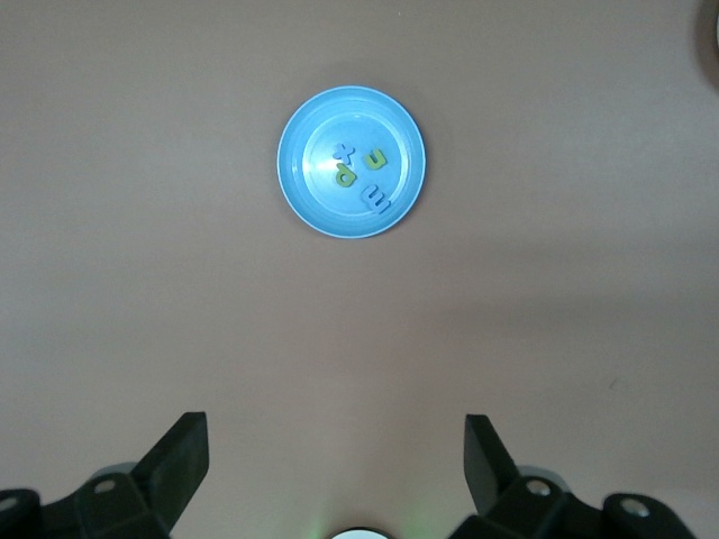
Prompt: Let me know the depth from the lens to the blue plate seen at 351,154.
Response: About 0.598 m

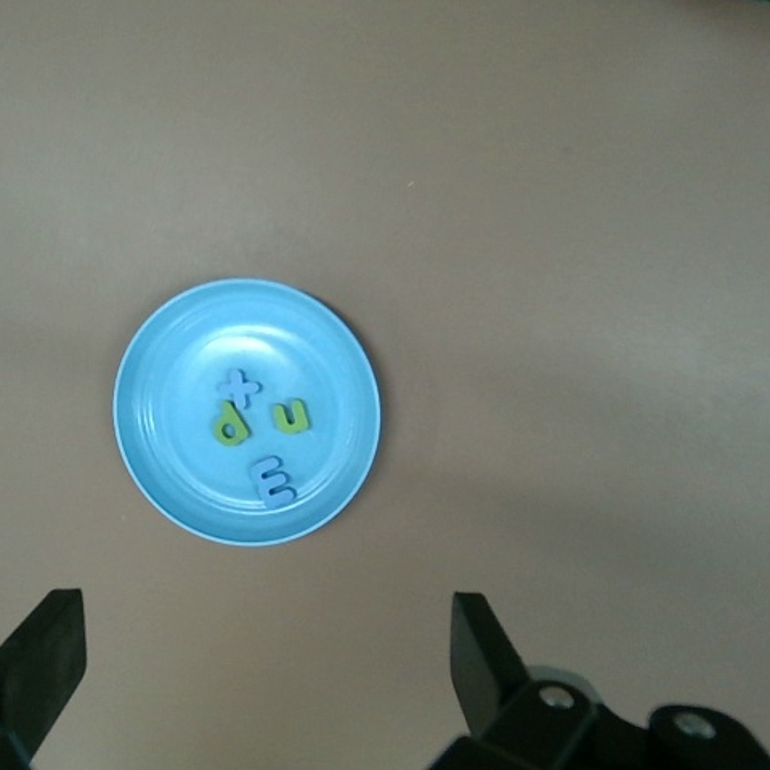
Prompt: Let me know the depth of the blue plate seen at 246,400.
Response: About 0.472 m

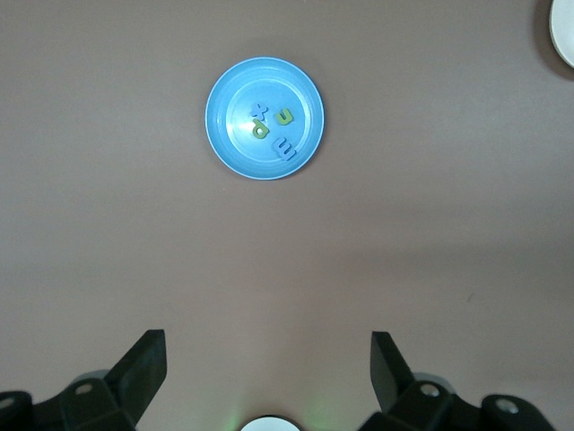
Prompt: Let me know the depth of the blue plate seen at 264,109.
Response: About 0.595 m

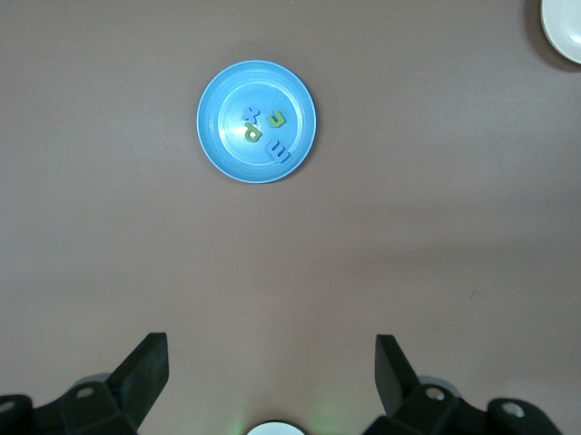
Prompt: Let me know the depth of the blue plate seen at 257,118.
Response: About 0.599 m

